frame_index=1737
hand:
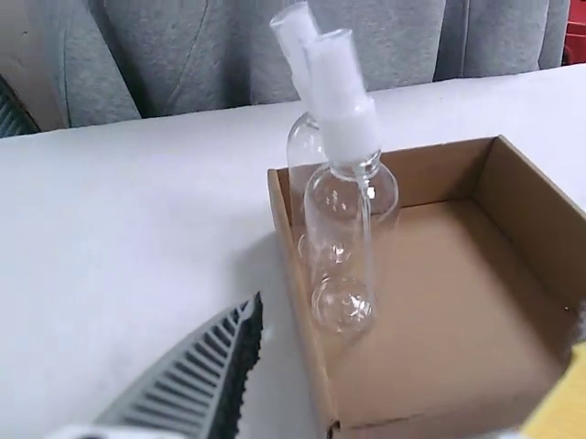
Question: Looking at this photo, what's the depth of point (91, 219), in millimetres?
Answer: 357 mm

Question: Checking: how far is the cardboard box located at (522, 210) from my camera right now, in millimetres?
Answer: 290 mm

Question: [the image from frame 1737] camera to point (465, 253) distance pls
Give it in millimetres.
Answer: 302 mm

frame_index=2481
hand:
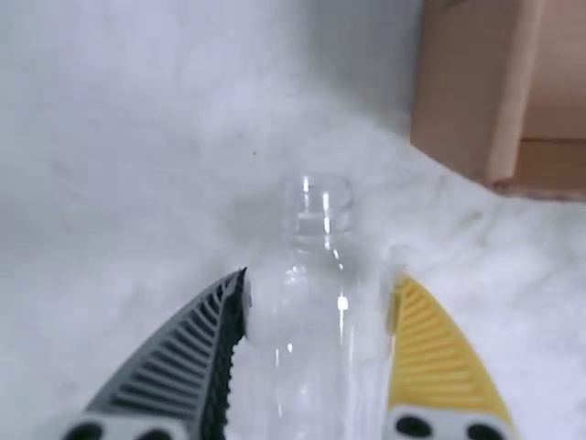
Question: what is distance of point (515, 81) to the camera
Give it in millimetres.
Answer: 67 mm

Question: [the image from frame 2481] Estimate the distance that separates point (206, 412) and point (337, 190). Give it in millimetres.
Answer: 74 mm

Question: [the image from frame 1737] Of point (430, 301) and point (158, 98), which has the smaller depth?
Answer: Point (430, 301)

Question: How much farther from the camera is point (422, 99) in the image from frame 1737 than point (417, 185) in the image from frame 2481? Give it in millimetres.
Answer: 335 mm

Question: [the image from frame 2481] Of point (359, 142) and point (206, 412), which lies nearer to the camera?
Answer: Point (206, 412)

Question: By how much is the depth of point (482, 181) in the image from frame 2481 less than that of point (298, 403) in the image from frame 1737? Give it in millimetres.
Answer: 158 mm

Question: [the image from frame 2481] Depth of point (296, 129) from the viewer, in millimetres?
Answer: 123 mm

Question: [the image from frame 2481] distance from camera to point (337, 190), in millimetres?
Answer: 129 mm

